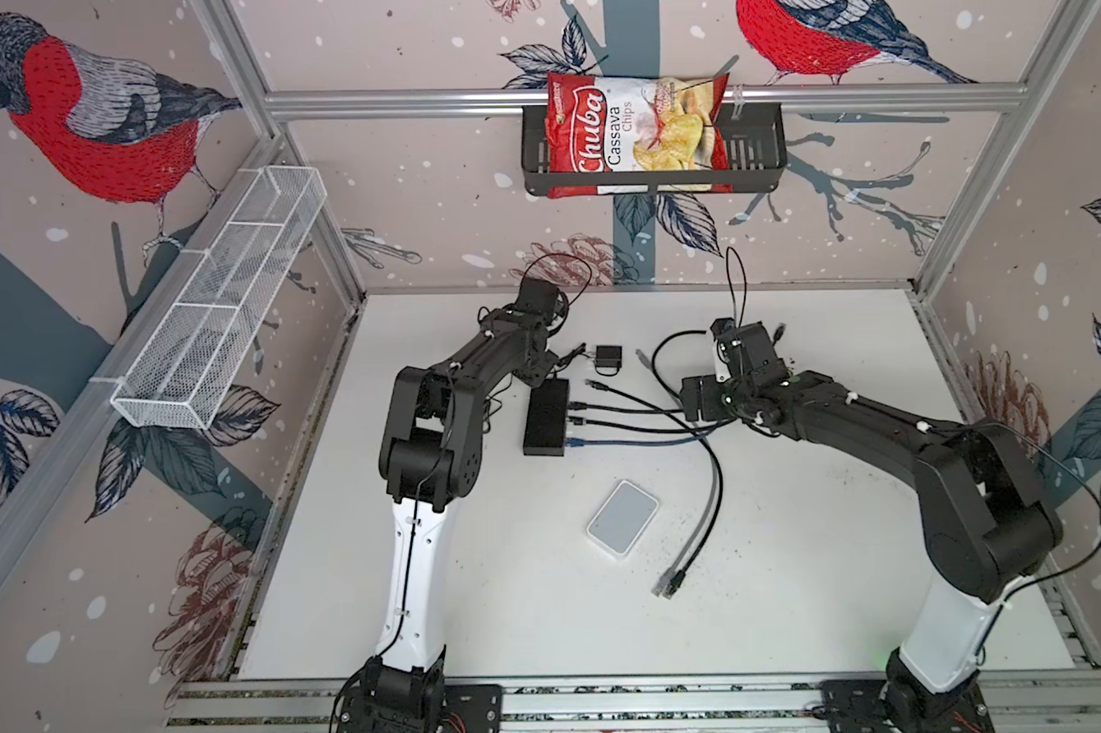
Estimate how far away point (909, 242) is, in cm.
122.8
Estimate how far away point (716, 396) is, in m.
0.869
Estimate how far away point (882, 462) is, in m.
0.586
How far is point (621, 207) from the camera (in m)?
1.163
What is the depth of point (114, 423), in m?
0.640
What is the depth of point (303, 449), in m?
1.056
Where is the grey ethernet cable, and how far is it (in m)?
(659, 578), 0.856 m
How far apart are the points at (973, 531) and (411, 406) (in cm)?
53.1
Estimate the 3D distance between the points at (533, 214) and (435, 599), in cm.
74.0
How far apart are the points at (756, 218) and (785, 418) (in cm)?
59.2
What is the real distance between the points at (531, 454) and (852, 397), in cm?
55.5
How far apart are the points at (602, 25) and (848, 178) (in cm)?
53.7
